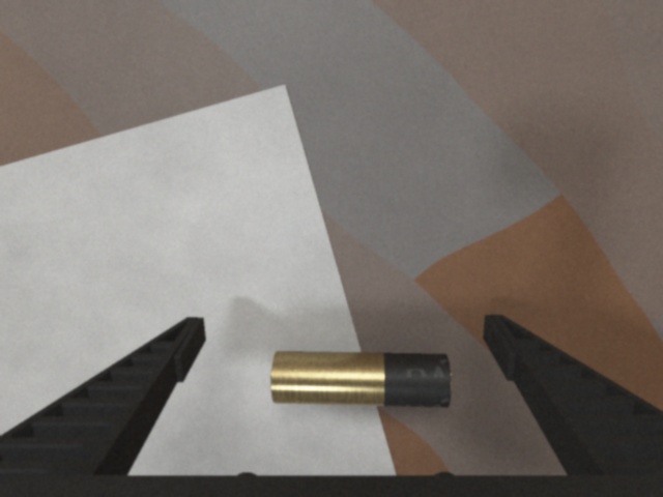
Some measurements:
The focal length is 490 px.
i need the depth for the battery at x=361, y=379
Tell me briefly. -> Its depth is about 0.190 meters.
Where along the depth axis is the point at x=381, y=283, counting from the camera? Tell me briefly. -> It's 0.199 meters away.
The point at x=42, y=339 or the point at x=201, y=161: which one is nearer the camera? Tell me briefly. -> Closer: the point at x=201, y=161
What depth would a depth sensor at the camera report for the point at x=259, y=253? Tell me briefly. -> The camera is 0.196 meters from the point at x=259, y=253.
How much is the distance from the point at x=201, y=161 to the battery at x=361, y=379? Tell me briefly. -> roughly 0.103 meters
